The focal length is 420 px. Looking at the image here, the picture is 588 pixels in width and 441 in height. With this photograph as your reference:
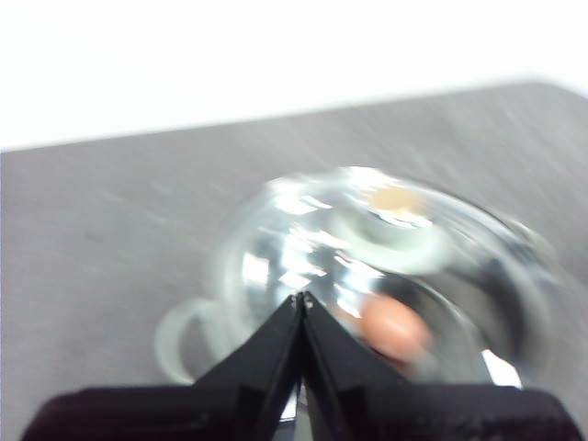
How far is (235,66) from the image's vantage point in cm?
74.2

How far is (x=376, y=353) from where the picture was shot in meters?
0.32

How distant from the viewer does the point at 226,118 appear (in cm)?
76.8

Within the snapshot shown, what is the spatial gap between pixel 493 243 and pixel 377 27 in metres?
0.62

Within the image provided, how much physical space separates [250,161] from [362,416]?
62.5 cm

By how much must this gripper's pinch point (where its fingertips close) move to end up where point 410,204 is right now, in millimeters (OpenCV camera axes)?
(67, -37, 123)

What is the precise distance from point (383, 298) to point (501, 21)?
87.2cm

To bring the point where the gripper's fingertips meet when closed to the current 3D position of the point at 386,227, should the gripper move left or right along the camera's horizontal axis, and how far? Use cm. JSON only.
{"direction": "right", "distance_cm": 5.2}

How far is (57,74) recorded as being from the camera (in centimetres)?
63.4

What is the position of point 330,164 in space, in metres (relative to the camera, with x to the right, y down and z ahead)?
(0.046, -0.089, 0.659)

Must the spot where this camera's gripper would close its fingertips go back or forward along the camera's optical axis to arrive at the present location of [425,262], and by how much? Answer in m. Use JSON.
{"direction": "forward", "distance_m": 0.127}

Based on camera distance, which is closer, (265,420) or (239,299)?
(265,420)

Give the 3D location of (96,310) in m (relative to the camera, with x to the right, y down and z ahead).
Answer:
(-0.207, 0.090, 0.424)

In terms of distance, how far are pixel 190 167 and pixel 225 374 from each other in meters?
0.59

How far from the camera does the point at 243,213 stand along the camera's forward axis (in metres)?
0.33

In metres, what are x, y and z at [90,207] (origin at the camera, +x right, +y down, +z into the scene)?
(-0.280, -0.018, 0.558)

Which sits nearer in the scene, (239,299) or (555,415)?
(555,415)

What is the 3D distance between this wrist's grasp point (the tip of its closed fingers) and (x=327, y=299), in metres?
0.21

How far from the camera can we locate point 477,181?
63.2cm

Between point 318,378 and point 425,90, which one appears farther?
point 425,90

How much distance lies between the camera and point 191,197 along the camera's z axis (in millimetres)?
583

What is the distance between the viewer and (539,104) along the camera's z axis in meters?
0.85

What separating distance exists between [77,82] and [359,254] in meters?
0.59

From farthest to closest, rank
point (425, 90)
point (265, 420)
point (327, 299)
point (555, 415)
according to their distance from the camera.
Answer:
1. point (425, 90)
2. point (327, 299)
3. point (265, 420)
4. point (555, 415)

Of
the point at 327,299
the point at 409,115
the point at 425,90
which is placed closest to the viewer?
the point at 327,299

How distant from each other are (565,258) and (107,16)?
70.6 centimetres

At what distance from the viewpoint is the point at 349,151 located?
693 millimetres
